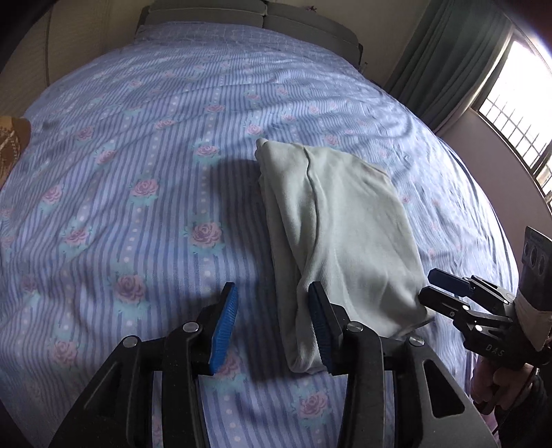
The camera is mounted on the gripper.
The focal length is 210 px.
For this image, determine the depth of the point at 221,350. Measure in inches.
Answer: The camera is 2.9 in from the point at 221,350.
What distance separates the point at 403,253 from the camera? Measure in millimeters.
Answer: Estimated at 165 mm.
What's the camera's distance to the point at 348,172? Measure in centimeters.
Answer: Looks like 19.5 cm.
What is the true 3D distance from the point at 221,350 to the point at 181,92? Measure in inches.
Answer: 11.4 in
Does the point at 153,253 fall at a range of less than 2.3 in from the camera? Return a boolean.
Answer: false
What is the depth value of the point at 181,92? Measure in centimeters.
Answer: Depth: 21.3 cm.
